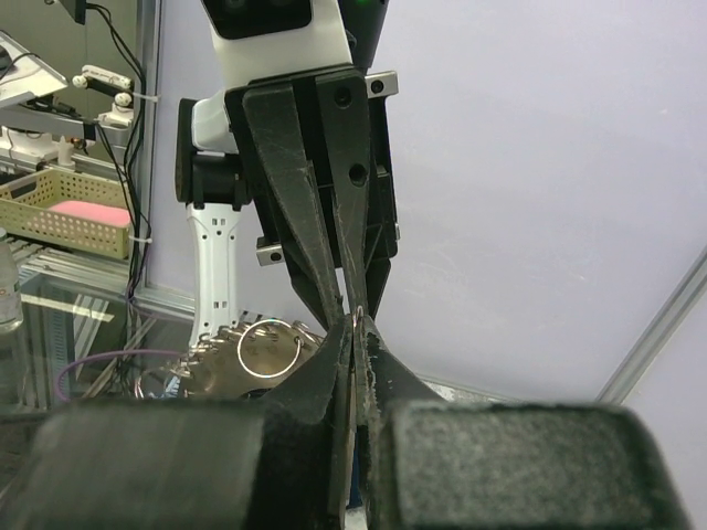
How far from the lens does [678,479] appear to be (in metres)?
0.736

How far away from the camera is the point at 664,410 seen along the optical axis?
80.0cm

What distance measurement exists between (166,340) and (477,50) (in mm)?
722

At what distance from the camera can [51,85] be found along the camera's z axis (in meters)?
0.547

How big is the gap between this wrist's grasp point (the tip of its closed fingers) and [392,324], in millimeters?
749

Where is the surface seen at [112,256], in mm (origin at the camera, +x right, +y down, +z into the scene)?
(-525, -28, 918)

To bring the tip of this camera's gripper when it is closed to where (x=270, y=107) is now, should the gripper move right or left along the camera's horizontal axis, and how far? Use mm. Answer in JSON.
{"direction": "left", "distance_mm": 35}

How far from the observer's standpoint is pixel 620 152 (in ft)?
2.342

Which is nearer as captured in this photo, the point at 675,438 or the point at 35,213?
the point at 675,438

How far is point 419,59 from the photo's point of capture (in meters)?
0.673

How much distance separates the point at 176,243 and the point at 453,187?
0.533m

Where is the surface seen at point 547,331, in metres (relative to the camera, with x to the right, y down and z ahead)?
(0.386, 0.126, 0.876)

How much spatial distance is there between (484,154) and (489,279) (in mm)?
242

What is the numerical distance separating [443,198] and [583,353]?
0.457 metres

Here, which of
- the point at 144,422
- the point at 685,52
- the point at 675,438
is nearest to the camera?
the point at 144,422

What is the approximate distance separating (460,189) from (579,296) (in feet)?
1.070

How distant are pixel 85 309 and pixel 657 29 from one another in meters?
1.050

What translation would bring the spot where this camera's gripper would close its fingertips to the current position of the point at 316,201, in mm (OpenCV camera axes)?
(-17, -48, 36)

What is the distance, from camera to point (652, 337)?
846 millimetres

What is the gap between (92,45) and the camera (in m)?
2.012

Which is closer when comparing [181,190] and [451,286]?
[181,190]

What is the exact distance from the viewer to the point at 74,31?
78.46 inches

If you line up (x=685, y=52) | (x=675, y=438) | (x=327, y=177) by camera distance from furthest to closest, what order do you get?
(x=675, y=438), (x=685, y=52), (x=327, y=177)

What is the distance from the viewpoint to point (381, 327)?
0.896m

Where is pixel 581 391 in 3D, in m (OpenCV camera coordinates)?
(0.489, 0.265, 0.935)

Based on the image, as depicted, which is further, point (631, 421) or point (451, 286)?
point (451, 286)

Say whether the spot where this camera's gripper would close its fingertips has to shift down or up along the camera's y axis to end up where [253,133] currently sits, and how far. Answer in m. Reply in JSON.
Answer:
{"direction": "up", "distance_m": 0.076}
